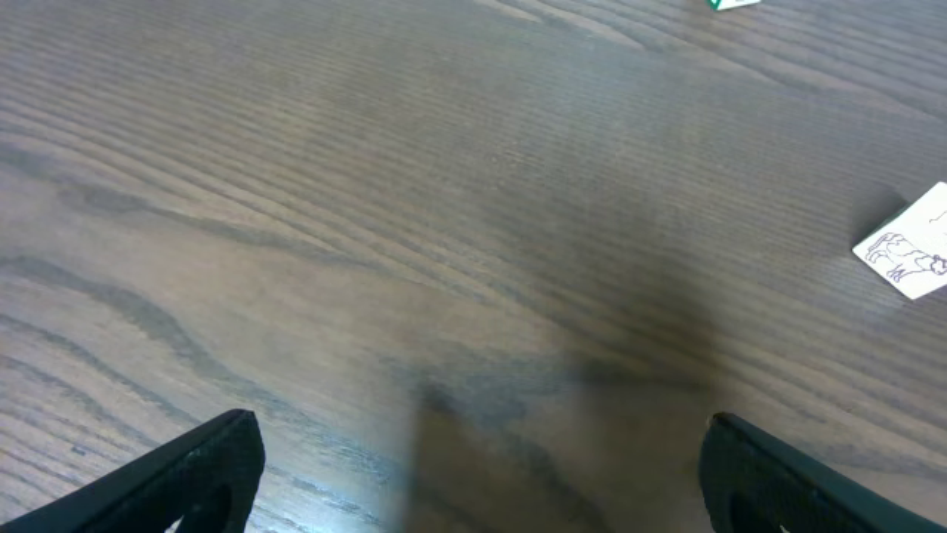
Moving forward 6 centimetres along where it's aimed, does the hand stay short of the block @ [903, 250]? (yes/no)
Yes

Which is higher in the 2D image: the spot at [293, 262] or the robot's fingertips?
In the 2D image, the spot at [293, 262] appears higher than the robot's fingertips.

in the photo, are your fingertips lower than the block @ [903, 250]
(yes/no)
Yes.

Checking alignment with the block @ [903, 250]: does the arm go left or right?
I'd say right.

